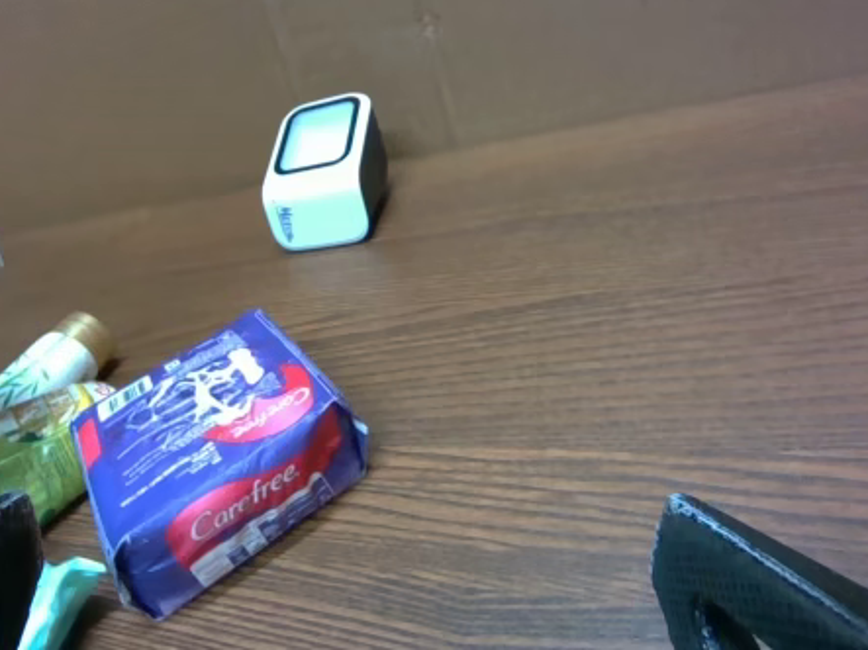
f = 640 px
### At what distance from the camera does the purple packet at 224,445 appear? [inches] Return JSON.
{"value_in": 12}

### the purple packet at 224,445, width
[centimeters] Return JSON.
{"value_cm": 12}

